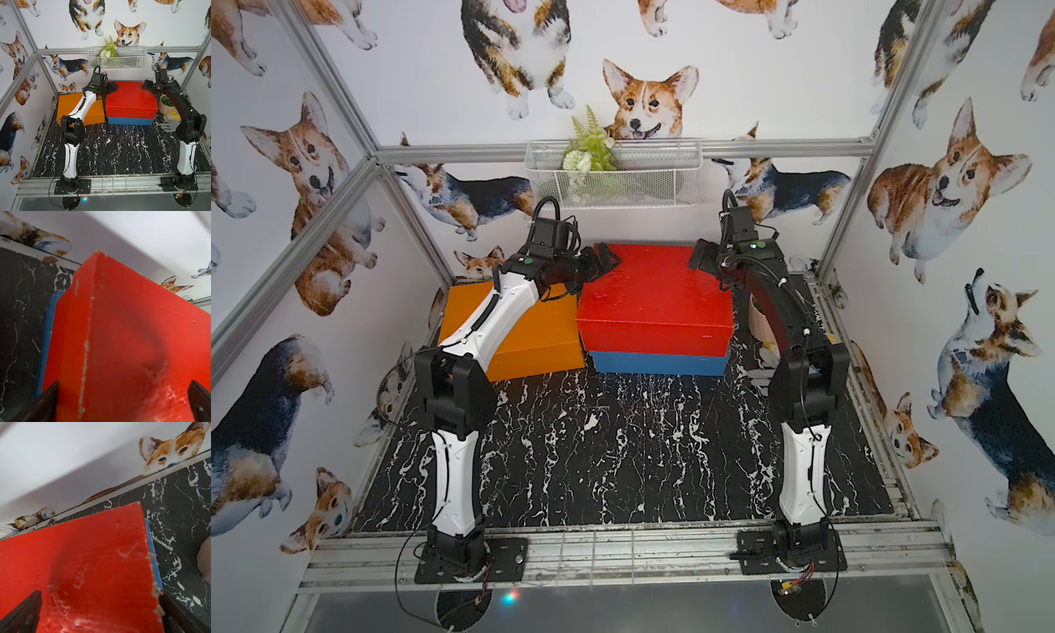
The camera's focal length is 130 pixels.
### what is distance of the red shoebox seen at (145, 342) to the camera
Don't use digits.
four inches

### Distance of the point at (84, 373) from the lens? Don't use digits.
three inches

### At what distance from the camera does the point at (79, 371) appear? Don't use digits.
three inches

